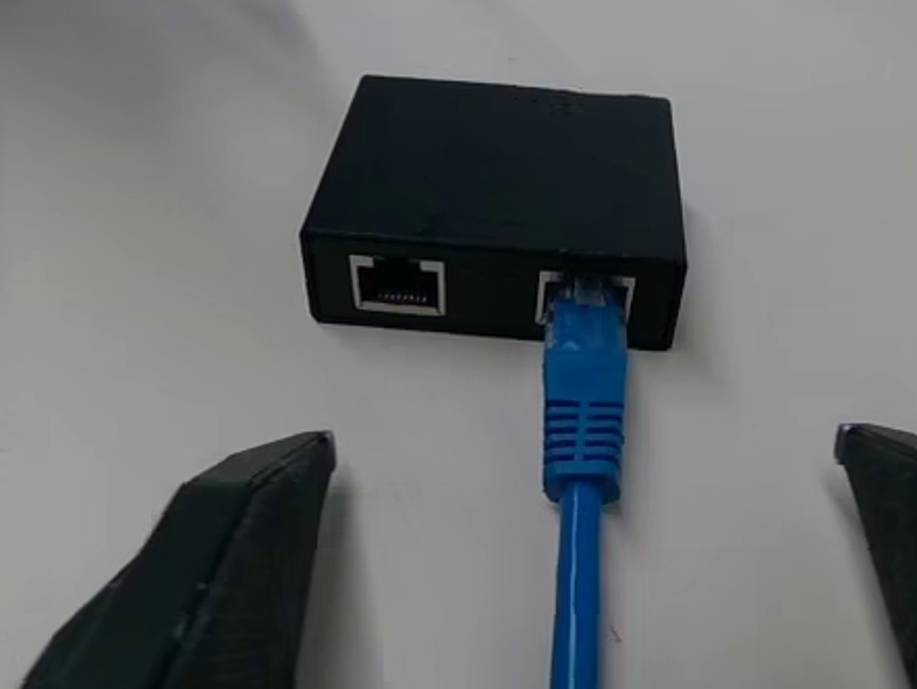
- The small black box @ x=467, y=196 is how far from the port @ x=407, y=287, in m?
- About 0.016 m
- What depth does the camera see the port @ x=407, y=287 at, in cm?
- About 12.1 cm
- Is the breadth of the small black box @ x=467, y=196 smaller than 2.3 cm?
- Nope
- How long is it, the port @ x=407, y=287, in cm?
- About 1.4 cm
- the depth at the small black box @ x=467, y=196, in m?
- About 0.123 m
